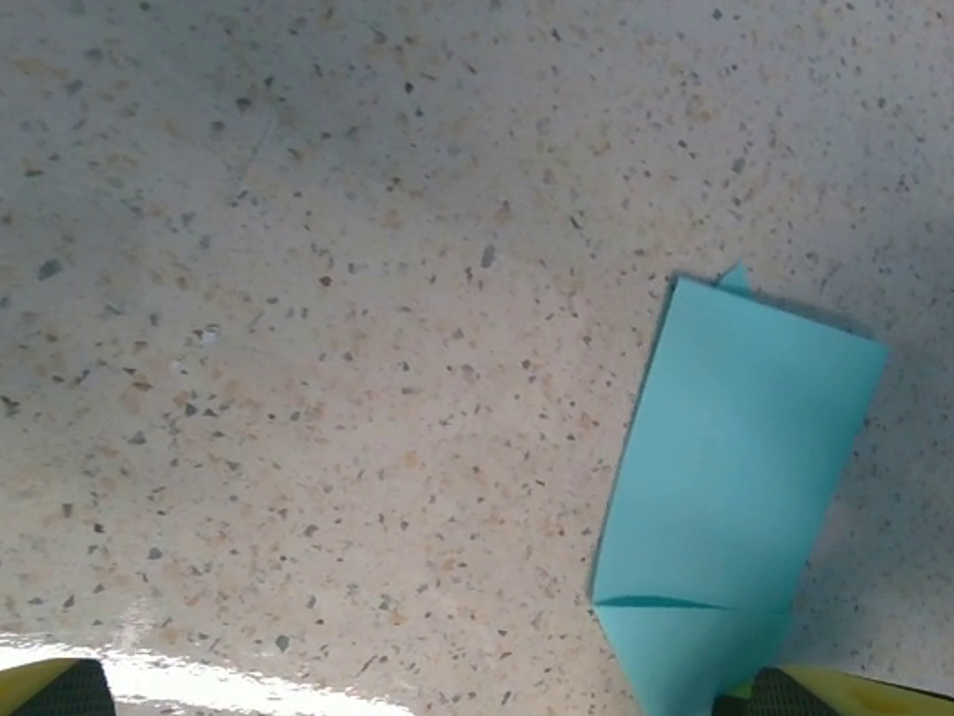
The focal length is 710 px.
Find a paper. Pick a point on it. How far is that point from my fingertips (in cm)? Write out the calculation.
Where the fingertips would meet: at (427, 695), depth ~ 9.3 cm
Paper: at (755, 398), depth ~ 22.3 cm
Ahead = object depth - fingertip depth = 22.3 - 9.3 = 13.0 cm
Right of the fingertips ~ 10.5 cm
Down from the fingertips ~ -4.6 cm
Straight-line distance = sqrt(ahead**2 + right**2 + down**2) = sqrt(13.0**2 + 10.5**2 + (-4.6)**2) = 17.3 cm
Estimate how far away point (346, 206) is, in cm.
15.3
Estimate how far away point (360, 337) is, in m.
0.16
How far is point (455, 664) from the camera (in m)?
0.20
